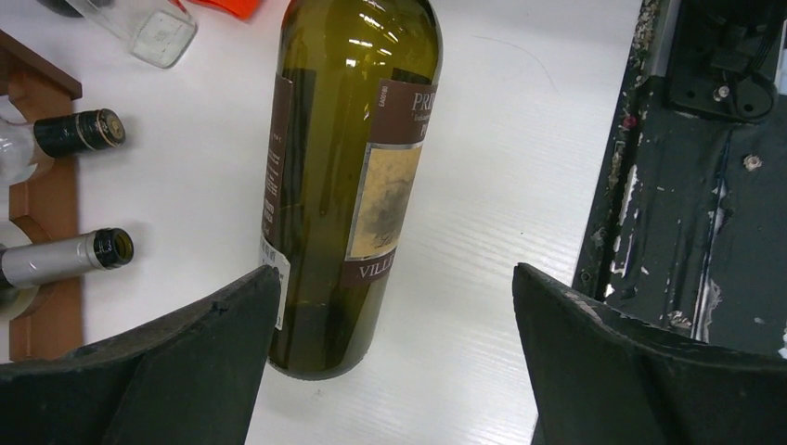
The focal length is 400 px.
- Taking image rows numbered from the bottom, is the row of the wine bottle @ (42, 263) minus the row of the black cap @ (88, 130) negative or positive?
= negative
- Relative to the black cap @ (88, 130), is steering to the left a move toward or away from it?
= toward
